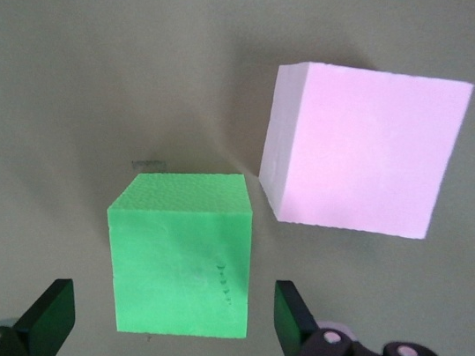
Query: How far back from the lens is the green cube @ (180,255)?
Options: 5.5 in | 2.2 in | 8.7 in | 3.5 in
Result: 5.5 in
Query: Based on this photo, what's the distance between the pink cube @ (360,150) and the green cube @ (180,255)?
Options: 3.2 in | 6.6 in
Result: 3.2 in
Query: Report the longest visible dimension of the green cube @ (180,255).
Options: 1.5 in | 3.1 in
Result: 3.1 in
